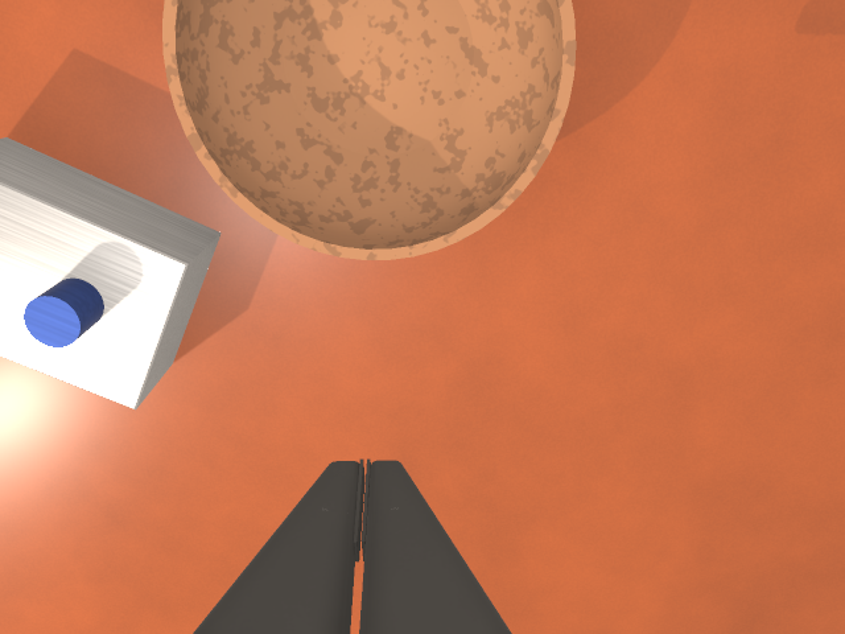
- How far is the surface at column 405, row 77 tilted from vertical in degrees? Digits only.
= 90
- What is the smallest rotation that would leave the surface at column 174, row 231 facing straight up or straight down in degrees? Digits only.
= 90
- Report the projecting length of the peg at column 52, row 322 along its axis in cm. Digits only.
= 1.4
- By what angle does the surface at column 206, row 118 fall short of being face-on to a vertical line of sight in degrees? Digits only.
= 77
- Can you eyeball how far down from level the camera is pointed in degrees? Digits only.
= 67
